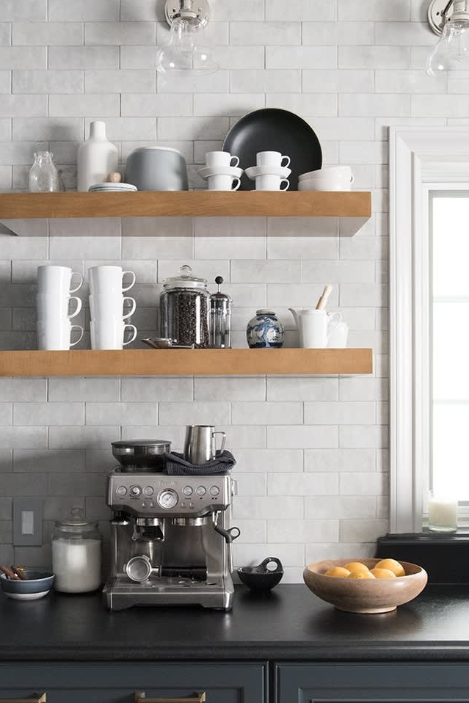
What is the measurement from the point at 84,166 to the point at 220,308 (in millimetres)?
581

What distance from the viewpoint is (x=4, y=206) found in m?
2.17

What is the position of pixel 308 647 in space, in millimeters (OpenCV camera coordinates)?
(170, 680, 1761)

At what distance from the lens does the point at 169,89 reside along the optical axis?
7.98 feet

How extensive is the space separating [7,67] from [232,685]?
191 cm

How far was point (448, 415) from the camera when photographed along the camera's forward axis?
258 cm

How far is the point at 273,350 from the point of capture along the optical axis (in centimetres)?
218

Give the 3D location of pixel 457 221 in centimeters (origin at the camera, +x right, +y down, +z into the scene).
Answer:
(73, -42, 259)

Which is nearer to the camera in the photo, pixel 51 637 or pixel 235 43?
pixel 51 637

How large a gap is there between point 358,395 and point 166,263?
72 centimetres

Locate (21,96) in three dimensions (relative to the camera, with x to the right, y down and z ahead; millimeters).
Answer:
(-660, -788, 2417)

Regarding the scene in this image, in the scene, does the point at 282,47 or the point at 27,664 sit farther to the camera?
the point at 282,47

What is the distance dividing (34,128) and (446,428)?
1629 millimetres

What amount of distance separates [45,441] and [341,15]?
1.60 m

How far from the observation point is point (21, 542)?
2342 mm

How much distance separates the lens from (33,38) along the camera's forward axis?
2425 mm

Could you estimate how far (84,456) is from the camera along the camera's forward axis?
2.37m

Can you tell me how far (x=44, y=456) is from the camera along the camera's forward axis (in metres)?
2.37

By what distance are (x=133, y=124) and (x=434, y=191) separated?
99cm

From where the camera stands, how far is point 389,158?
96.2 inches
